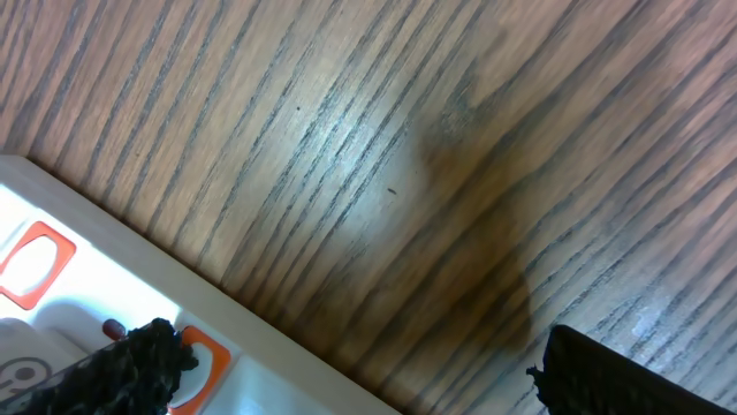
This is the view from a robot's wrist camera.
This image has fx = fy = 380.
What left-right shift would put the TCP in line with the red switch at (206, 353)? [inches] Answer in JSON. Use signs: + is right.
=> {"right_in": -1.7}
